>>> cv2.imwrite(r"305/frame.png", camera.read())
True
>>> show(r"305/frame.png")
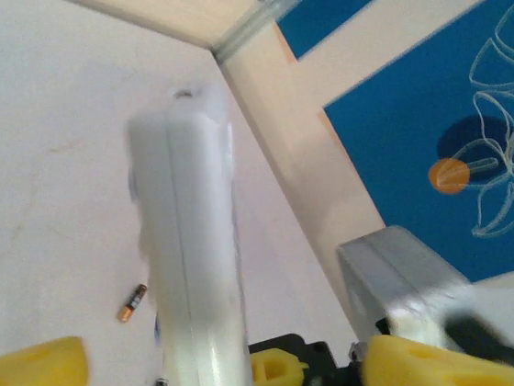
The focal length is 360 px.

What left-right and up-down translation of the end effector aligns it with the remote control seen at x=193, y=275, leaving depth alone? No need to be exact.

Left by 0 inches; up by 1 inch.

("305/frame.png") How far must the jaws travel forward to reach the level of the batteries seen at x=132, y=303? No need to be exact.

8 inches.

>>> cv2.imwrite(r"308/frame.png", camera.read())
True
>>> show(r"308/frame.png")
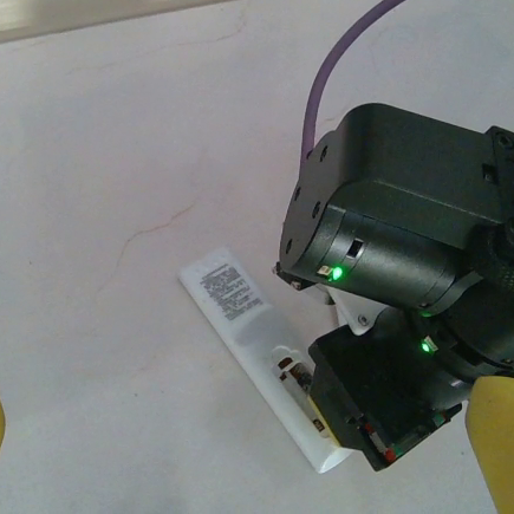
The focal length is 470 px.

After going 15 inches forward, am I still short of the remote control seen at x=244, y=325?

No.

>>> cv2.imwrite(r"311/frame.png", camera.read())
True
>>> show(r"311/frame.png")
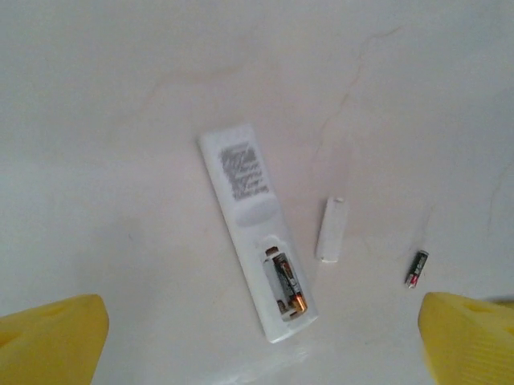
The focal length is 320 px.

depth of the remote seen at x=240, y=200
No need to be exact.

10 inches.

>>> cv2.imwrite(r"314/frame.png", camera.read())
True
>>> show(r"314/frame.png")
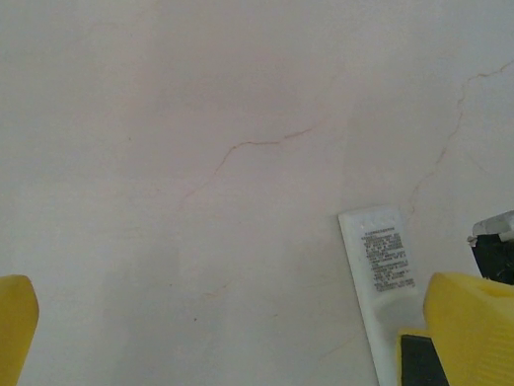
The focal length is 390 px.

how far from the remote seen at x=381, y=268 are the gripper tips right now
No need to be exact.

9 inches.

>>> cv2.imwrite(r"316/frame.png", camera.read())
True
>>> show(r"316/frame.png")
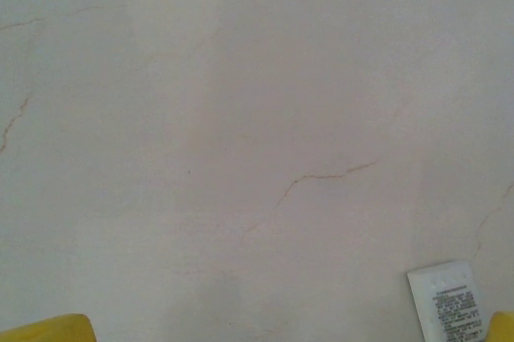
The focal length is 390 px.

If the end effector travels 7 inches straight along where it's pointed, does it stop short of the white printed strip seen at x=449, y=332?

No.

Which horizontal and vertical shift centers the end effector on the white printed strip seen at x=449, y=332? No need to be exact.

Right by 4 inches; down by 5 inches.

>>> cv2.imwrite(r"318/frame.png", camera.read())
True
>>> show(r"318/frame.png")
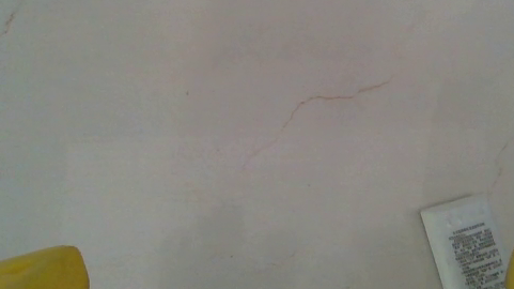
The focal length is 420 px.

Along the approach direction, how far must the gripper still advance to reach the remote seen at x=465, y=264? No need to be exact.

5 inches.

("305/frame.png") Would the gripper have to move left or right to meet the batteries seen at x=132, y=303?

Left.

